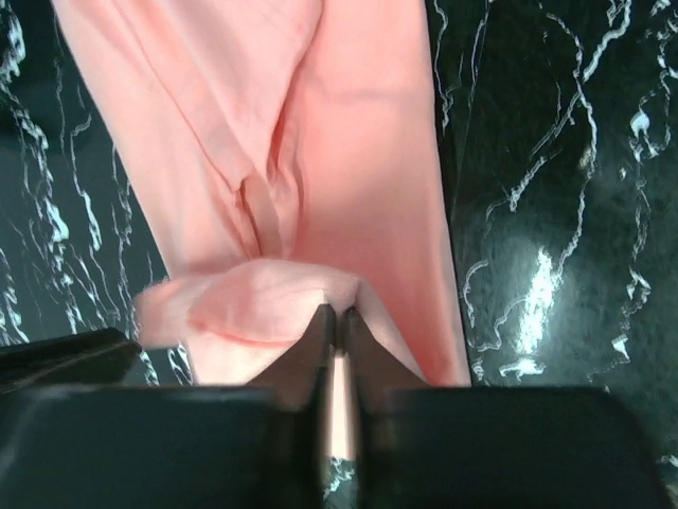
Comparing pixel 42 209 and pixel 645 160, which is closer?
pixel 645 160

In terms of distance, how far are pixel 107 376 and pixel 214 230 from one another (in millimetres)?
111

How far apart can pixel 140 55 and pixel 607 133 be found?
261 mm

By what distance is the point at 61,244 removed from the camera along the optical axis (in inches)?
15.29

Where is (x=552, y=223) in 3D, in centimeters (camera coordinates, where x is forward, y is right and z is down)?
(19.4, 9.8, -1.7)

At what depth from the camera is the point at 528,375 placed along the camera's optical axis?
0.228 m

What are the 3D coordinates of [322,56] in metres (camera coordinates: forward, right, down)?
(0.204, -0.010, -0.100)

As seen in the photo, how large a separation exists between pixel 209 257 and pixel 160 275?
0.075m

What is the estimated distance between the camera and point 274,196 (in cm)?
24.2

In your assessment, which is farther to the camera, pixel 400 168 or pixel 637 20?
pixel 400 168

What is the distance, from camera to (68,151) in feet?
1.091

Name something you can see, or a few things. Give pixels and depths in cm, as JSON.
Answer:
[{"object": "shirt", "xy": [350, 159], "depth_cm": 21.8}]

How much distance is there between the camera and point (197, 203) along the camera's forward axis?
27.8cm

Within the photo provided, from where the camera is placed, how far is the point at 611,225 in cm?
18.4

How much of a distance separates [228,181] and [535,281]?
186mm

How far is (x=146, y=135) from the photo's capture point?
0.917 feet

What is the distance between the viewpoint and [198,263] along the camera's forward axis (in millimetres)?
298

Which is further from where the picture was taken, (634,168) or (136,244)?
(136,244)
